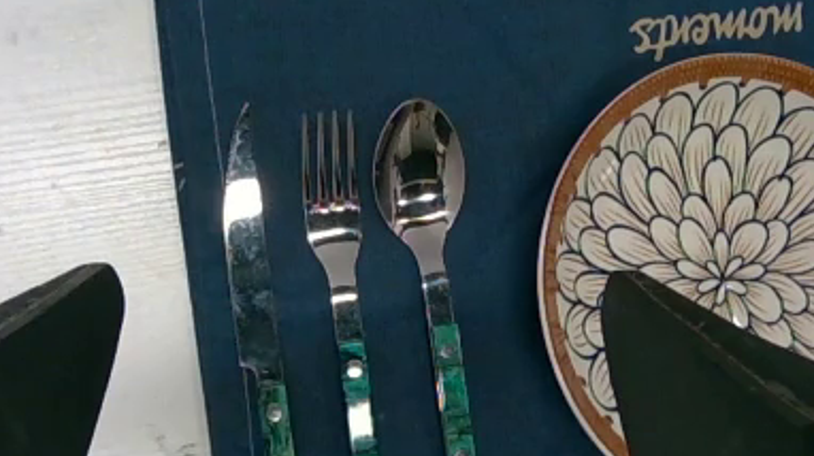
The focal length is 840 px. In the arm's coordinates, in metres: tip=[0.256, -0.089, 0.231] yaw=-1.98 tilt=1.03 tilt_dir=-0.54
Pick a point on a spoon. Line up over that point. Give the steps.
Spoon: at (416, 171)
Going straight down, the gripper lands at: (271, 292)
Error right in the image ≈ 0.059 m
Error up in the image ≈ 0.052 m
Image right, in the arm's axes = (cos(yaw), sin(yaw)) = (cos(-1.98), sin(-1.98)) = (-0.398, -0.917)
Image up, in the arm's axes = (-sin(yaw), cos(yaw)) = (0.917, -0.398)
Move = error right × image right + error up × image up = 0.059 × (-0.398, -0.917) + 0.052 × (0.917, -0.398) = (0.024, -0.075) m
Goal = tip + move = (0.256, -0.089) + (0.024, -0.075) = (0.280, -0.164) m
Distance to move = √(0.024² + (-0.075)²) = 0.079 m
Lined up to begin with (within 0.02 m)? 0.079 ≥ 0.02, so no
